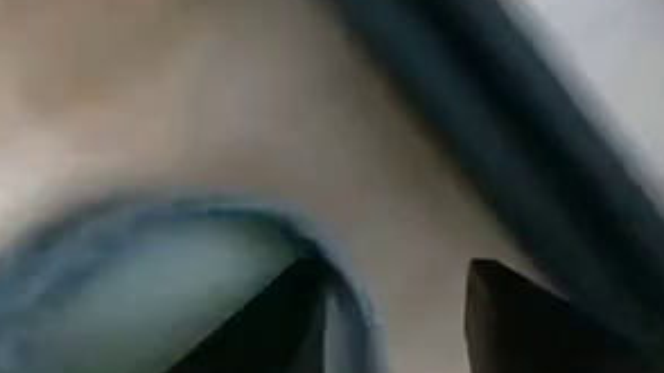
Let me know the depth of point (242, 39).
11.7cm
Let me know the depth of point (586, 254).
11.5cm
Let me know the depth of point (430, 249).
12.0cm
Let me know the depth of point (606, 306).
11.6cm
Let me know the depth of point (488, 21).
11.1cm
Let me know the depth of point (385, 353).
12.2cm
